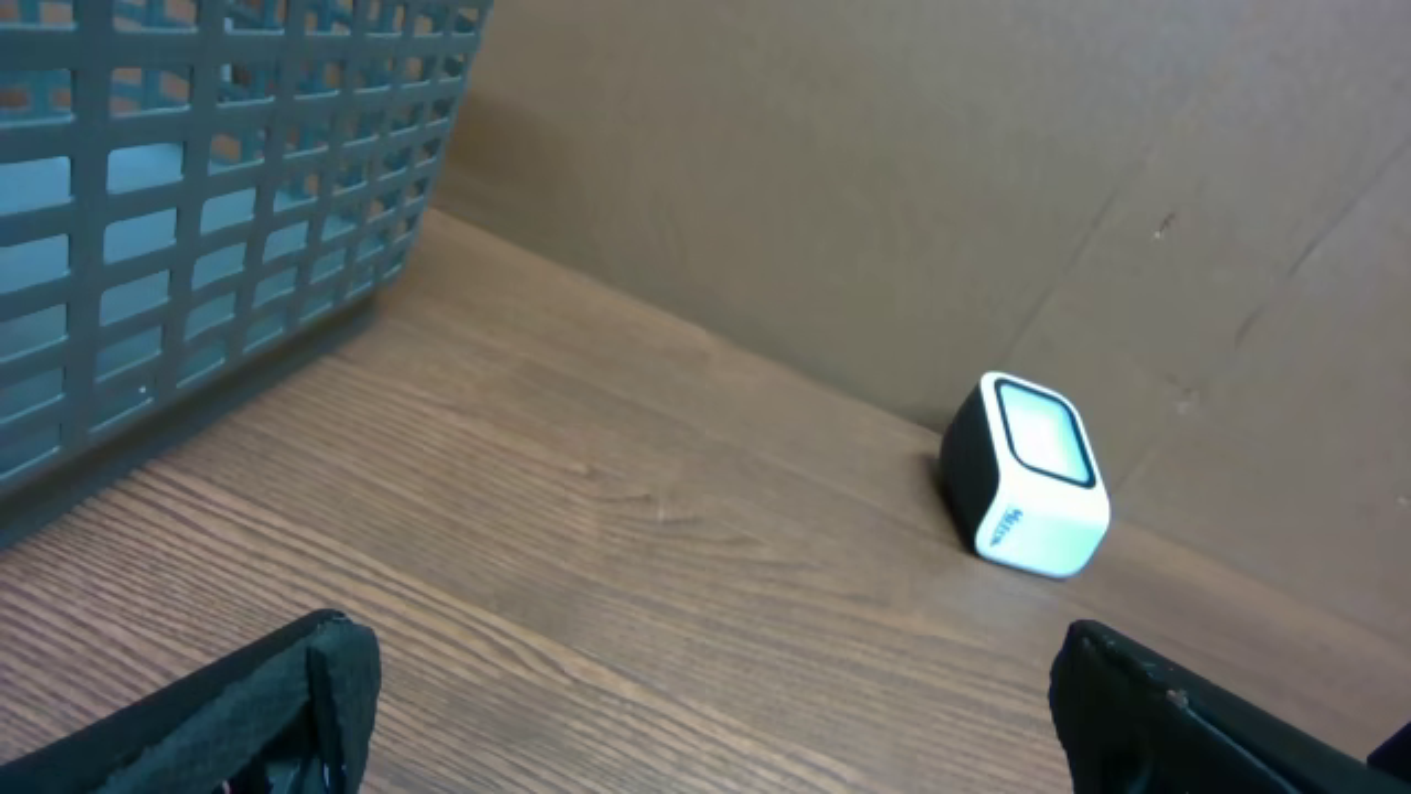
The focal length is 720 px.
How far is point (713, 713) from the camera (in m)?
0.300
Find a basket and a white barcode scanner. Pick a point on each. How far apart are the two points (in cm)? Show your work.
Basket: pixel (228, 124), depth ≈ 23.0 cm
White barcode scanner: pixel (1021, 481), depth ≈ 46.4 cm
Offset across the image ≈ 38.6 cm
Depth offset = 46.4 - 23.0 = 23.4 cm
Straight-line distance = √(offset across the image² + depth offset²) = √(38.6² + 23.4²) = 45.1 cm
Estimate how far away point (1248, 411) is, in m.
0.573
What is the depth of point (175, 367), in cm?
26.6
